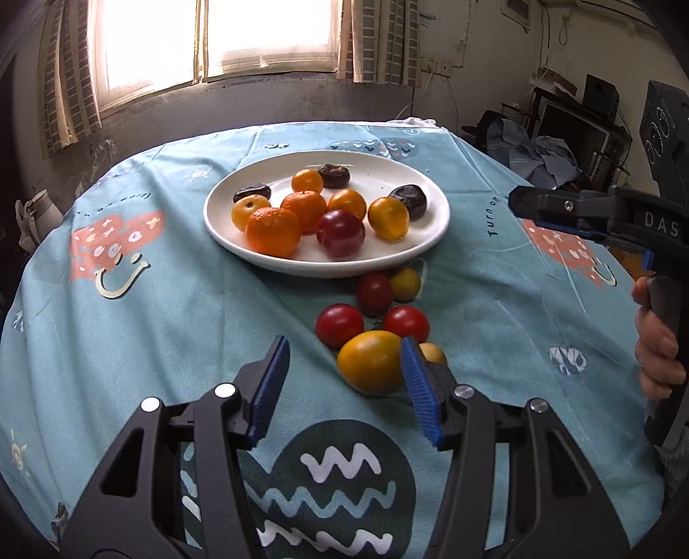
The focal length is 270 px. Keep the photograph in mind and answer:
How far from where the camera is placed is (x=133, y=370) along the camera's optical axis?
13.3 centimetres

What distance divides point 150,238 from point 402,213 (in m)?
0.265

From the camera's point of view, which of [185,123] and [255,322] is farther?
[185,123]

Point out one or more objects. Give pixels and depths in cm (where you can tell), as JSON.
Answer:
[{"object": "small pale yellow fruit", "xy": [433, 354], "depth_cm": 14.8}, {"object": "white plate", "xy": [435, 228]}, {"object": "large yellow-orange fruit", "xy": [370, 362], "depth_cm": 13.7}]

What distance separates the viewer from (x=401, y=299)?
20.1cm

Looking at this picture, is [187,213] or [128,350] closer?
[128,350]

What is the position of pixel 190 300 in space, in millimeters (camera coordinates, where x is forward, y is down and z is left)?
(186, 22, 124)

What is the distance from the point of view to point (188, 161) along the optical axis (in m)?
0.396

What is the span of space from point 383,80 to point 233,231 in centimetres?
89.2

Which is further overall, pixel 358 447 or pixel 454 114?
pixel 454 114

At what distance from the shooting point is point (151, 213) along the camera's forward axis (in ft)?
0.851

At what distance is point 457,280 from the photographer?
222mm

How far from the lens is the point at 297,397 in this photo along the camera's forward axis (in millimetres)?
145

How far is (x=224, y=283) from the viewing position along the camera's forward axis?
0.199 meters

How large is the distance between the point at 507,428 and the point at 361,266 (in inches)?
5.33

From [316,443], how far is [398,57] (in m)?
1.125

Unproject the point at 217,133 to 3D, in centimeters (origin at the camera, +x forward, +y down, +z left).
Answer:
(53.0, -34.2, 31.3)

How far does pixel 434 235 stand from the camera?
0.210 metres
